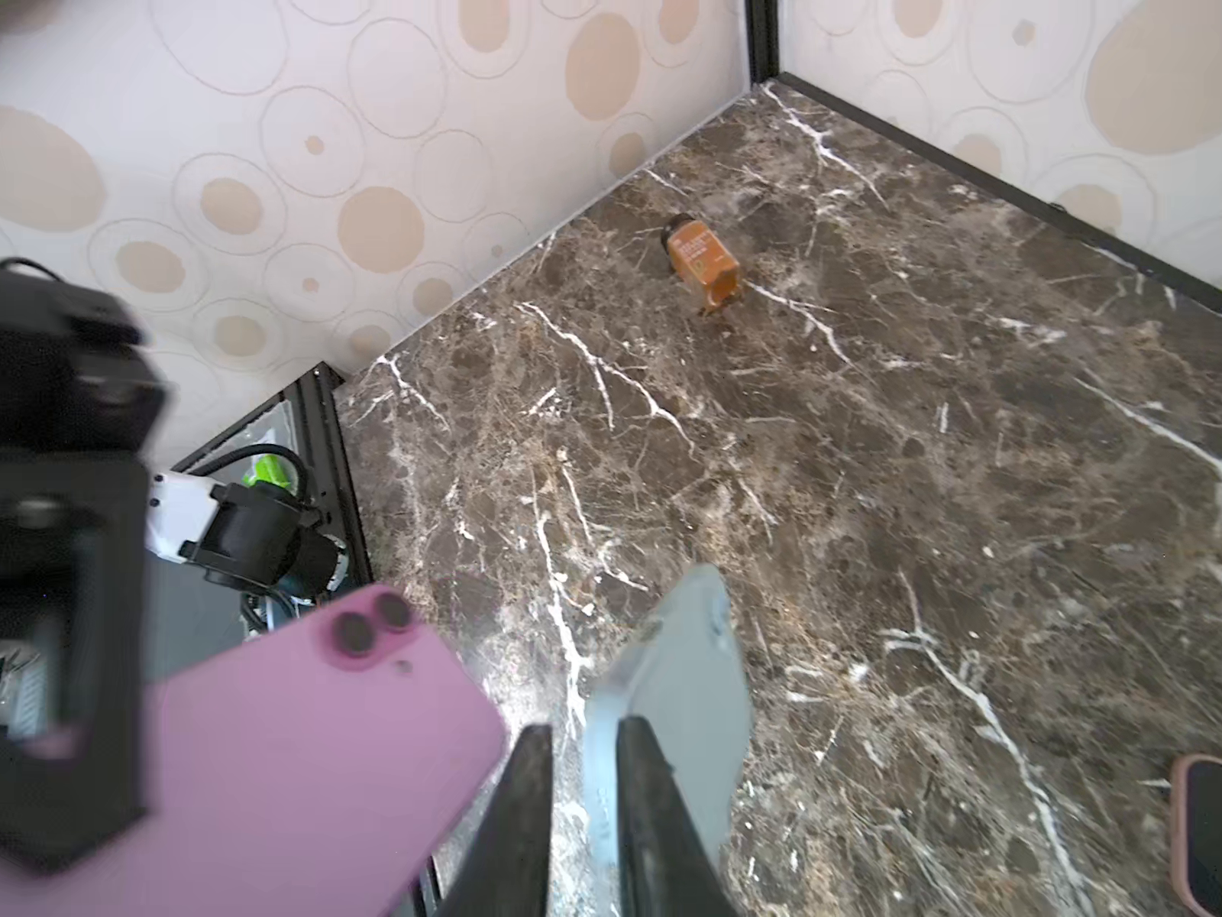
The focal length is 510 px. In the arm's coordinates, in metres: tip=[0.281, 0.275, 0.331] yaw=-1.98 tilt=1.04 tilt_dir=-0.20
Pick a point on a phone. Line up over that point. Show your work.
Phone: pixel (291, 838)
Going straight down, the gripper lands at: (731, 771)
Gap right in the image: about -0.073 m
Gap up in the image: about -0.015 m
Image right, in the arm's axes = (cos(yaw), sin(yaw)) = (cos(-1.98), sin(-1.98)) = (-0.398, -0.917)
Image up, in the arm's axes = (-sin(yaw), cos(yaw)) = (0.917, -0.398)
Move = gap right * image right + gap up * image up = -0.073 * (-0.398, -0.917) + (-0.015) * (0.917, -0.398) = (0.015, 0.073) m
New position = tip + move = (0.281, 0.275) + (0.015, 0.073) = (0.296, 0.348) m
Length of the move = sqrt(0.015^2 + 0.073^2) = 0.075 m
Lined up already (within 0.02 m)? 0.075 >= 0.02, so no
